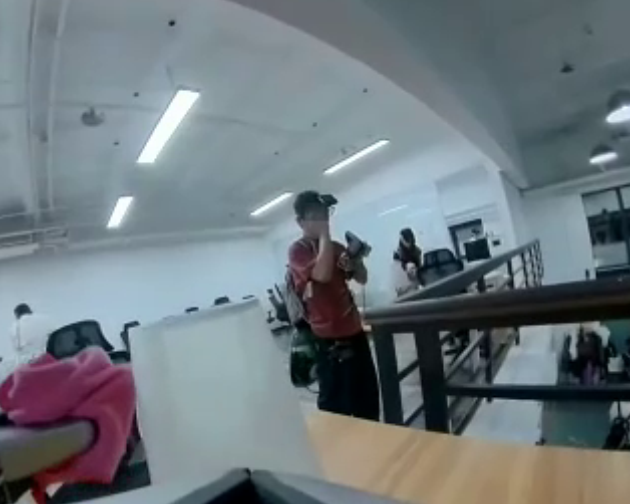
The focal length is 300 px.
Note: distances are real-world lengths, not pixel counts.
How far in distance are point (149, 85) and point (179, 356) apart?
11.585ft

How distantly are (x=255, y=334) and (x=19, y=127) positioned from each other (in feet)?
12.186

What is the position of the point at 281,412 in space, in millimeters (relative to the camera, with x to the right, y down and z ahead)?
(-22, 121, 208)

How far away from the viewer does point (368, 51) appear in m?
1.428

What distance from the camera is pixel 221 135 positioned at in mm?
4167

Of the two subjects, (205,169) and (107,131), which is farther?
(205,169)

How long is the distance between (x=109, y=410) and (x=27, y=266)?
5819 millimetres

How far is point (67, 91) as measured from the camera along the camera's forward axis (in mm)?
2251

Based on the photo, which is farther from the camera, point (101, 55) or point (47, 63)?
point (101, 55)

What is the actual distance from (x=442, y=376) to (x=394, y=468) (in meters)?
0.356

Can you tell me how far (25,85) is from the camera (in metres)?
1.763

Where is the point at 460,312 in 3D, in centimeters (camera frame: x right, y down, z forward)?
(35.8, 13.5, 71.8)

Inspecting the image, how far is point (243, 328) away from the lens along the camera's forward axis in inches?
8.35

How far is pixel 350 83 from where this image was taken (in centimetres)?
395.8

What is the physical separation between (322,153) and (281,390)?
19.287 feet

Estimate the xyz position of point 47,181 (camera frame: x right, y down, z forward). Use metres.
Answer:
(-3.558, -1.150, 3.197)

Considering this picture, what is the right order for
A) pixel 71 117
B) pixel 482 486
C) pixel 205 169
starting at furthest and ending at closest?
pixel 205 169
pixel 71 117
pixel 482 486

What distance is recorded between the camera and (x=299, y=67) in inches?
133.00

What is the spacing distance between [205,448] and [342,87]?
4520 millimetres

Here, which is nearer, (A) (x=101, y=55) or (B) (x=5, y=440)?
(B) (x=5, y=440)

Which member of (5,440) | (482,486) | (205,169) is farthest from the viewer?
(205,169)

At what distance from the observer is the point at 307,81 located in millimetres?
3680

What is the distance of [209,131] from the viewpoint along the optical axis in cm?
394.1
